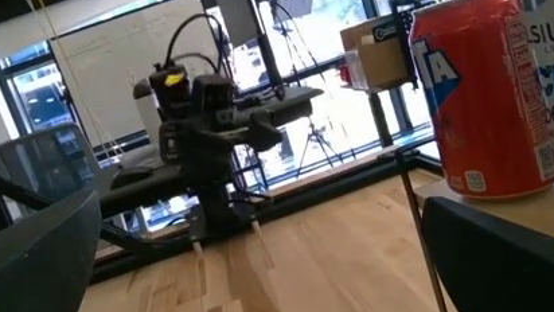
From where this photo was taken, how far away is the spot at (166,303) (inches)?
Close to 23.3 inches.
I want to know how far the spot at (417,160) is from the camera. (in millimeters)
Maybe 807 millimeters.
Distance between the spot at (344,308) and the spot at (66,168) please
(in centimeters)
I get 299.8 centimeters.
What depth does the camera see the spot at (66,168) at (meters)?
The depth is 3.014 meters.
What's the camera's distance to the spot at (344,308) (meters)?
Estimated at 0.472 meters.
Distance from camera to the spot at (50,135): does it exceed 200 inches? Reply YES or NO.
NO
